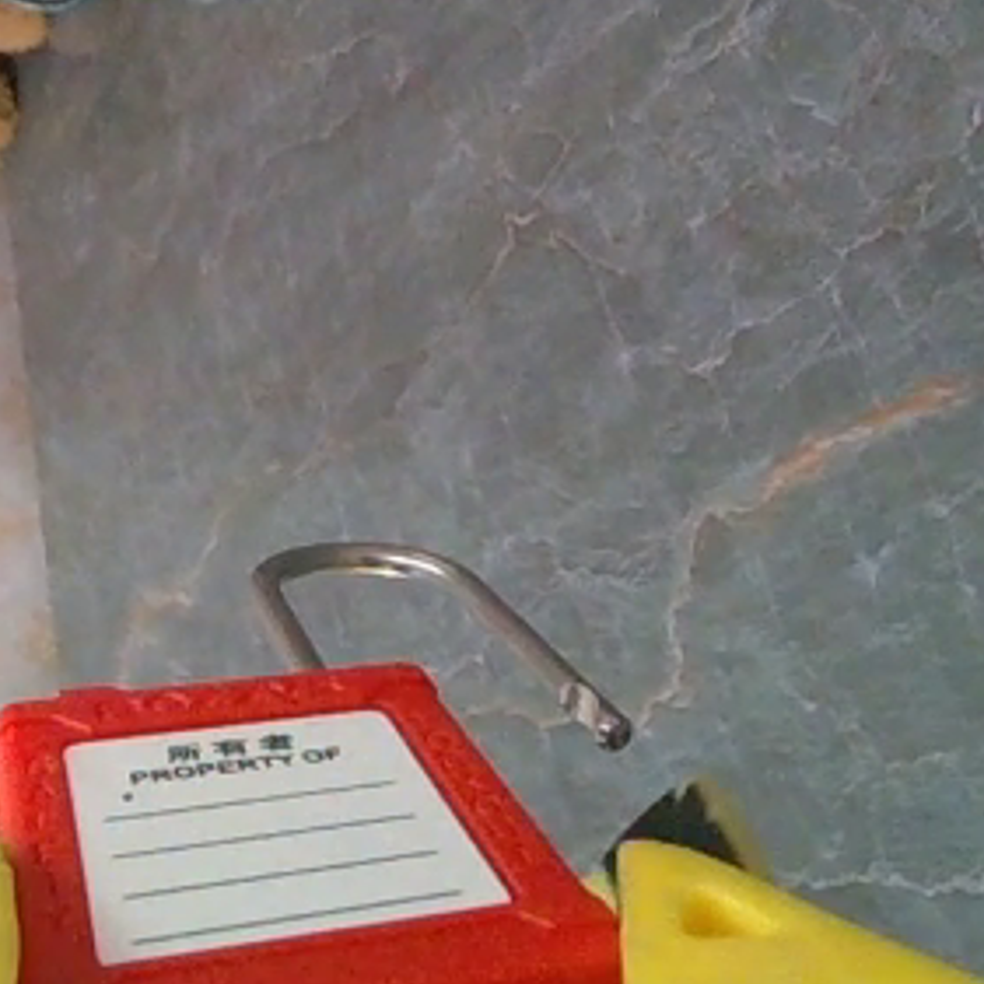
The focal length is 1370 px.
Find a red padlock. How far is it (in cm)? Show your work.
Location: (295, 863)
Endpoints: (19, 903), (600, 903)
Apparent size = 600 - 19 = 581 px
True size ≈ 3.6 cm
Depth = focal length · true size / apparent size = 1370 · 3.6 / 581 = 8.5 cm
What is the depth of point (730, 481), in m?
0.295
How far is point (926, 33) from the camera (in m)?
0.242
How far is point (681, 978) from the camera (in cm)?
7.2
